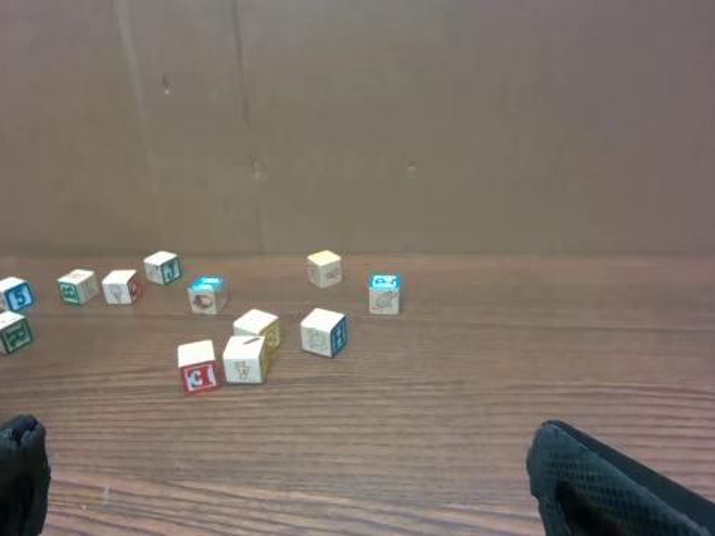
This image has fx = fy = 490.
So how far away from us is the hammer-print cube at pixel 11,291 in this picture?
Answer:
~54.0 centimetres
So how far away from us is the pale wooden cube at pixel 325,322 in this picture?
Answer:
~43.3 centimetres
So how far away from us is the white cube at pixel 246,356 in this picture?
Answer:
~39.6 centimetres
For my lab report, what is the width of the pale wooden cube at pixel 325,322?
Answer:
~4.1 centimetres
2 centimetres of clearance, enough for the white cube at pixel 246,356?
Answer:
nope
